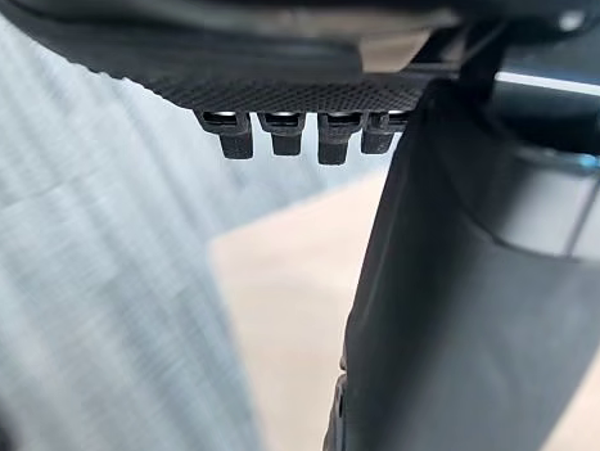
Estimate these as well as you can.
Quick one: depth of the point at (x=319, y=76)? 55 mm
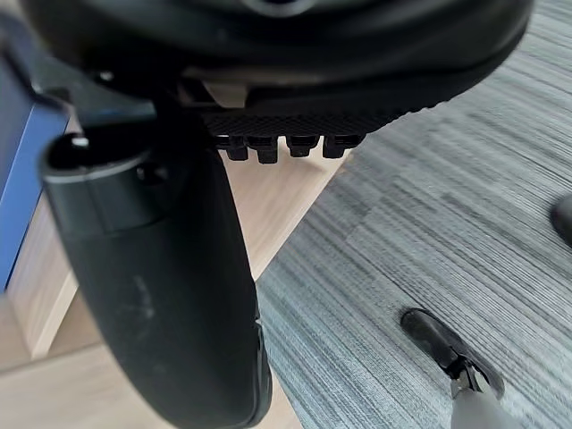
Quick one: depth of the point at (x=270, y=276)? 703 mm
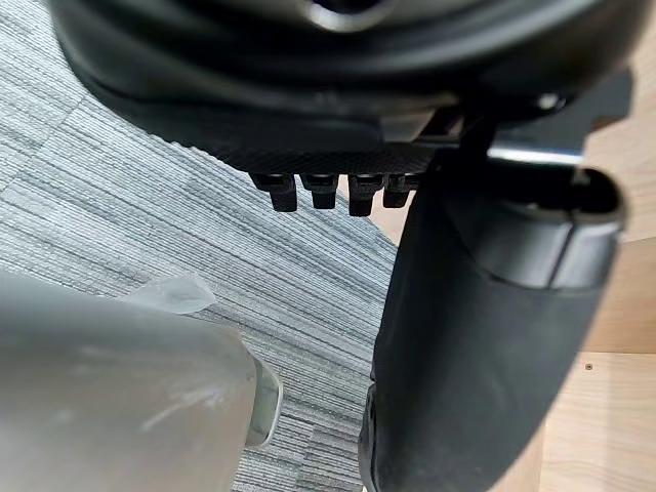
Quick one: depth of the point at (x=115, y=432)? 125 mm
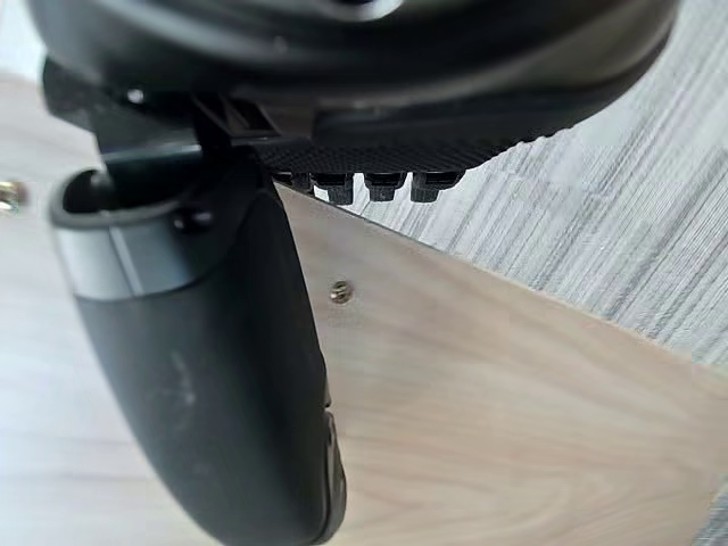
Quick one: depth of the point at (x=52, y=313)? 94 mm
